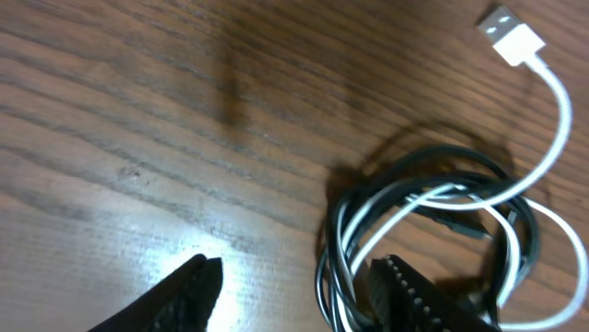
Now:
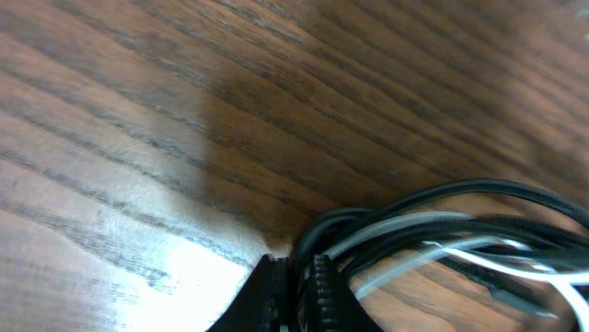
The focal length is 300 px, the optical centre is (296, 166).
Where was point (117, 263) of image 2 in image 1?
[211, 232]
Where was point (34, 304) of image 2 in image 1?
[158, 264]
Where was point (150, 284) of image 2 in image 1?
[233, 245]
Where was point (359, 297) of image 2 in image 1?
[371, 244]
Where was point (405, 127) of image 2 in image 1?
[396, 127]
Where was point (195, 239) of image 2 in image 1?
[262, 212]
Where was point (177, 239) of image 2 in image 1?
[251, 213]
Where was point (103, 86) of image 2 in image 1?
[203, 115]
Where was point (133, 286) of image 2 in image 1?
[222, 247]
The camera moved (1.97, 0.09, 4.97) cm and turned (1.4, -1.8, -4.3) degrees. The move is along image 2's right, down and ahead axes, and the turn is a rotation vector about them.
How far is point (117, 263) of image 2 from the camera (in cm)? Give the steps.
Match in image 1: (211, 232)
Lens distortion: small
Corrected for the turn = (211, 232) rotated by (-1.4, 1.8, 4.3) degrees = (216, 233)
Disparity in x = 216 - 117 = 99 px
Pixels from centre = 216 - 296 = -80 px
Depth = (focal length * move right - pixels from centre * move ahead) / disparity = (300 * 1.97 - (-80) * 4.97) / 99 = (591 - (-397.6)) / 99 = 988.6 / 99 = 10.0 cm
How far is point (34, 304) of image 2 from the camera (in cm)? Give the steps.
Match in image 1: (158, 264)
Lens distortion: small
Corrected for the turn = (158, 264) rotated by (-1.4, 1.8, 4.3) degrees = (161, 260)
Disparity in x = 161 - 34 = 127 px
Pixels from centre = 161 - 296 = -135 px
Depth = (focal length * move right - pixels from centre * move ahead) / disparity = (300 * 1.97 - (-135) * 4.97) / 127 = (591 - (-670.95)) / 127 = 1261.95 / 127 = 9.9 cm
